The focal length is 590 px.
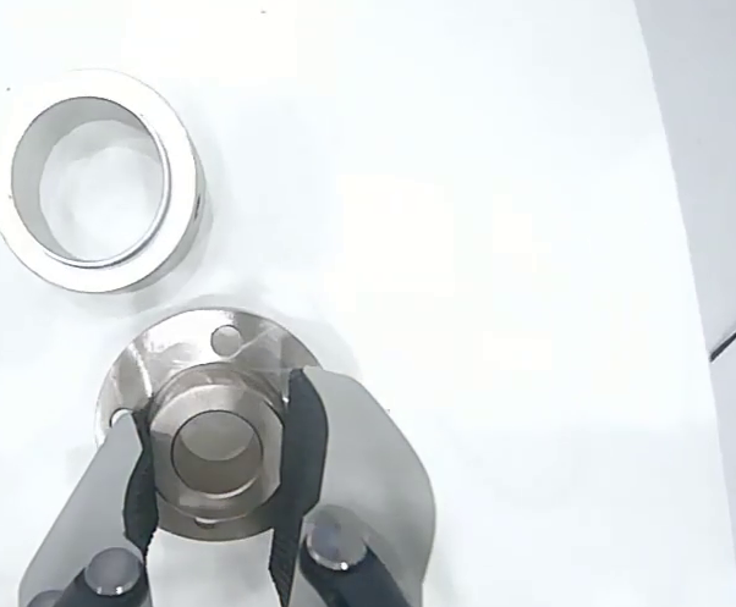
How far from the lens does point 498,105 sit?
16.49 inches

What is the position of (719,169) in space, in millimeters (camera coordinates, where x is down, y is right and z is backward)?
(-142, 387, -751)

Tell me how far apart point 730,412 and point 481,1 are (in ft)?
1.90

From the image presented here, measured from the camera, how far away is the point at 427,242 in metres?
0.41

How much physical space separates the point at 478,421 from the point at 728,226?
0.50 metres

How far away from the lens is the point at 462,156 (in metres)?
0.41

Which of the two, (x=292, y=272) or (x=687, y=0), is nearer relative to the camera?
(x=292, y=272)

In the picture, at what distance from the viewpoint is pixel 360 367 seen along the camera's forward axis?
39.9 cm

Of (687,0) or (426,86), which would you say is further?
(687,0)

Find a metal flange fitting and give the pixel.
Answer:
(170,353)

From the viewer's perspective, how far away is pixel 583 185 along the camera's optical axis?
1.389 feet

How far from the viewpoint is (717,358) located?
746 millimetres

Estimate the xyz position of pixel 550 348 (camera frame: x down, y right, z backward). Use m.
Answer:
(0.035, 0.118, -0.414)

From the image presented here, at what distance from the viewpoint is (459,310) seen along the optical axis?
408 mm

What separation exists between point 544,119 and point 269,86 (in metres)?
0.18

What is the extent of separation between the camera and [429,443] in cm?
40.0

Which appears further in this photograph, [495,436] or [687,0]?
[687,0]

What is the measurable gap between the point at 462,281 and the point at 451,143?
90 millimetres

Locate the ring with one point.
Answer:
[99, 192]
